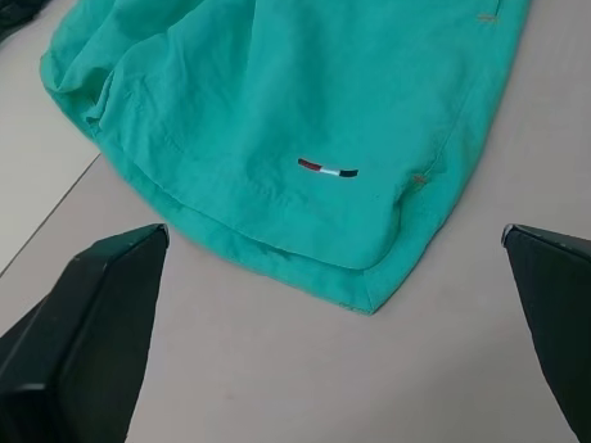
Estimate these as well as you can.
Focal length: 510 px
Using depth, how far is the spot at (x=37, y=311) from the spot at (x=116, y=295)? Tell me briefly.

Close to 1.1cm.

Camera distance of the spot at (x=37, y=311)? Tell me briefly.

6.8cm or so.

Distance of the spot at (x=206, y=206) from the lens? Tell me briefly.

Close to 25.9cm.

